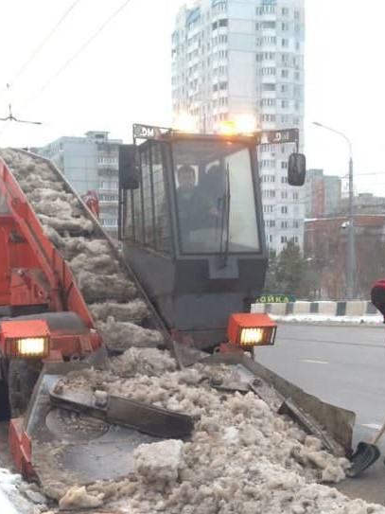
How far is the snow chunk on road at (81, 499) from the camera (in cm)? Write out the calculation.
Endpoints: (59, 499), (104, 496)
True span ≈ 28.7 cm
Apparent span = √((104 − 59)² + (499 − 496)²) = 45 px
Focal length ≈ 710 px
Depth = focal length × true span / apparent span = 710 × 28.7 / 45 = 452.8 cm
